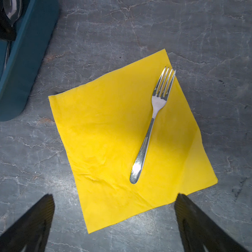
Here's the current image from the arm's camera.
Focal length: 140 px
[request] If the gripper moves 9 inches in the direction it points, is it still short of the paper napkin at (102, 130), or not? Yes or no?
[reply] no
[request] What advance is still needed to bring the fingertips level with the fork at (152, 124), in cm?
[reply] It's 12.3 centimeters.
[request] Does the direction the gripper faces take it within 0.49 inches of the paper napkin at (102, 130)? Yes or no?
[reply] no
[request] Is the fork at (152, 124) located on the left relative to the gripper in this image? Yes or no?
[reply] no
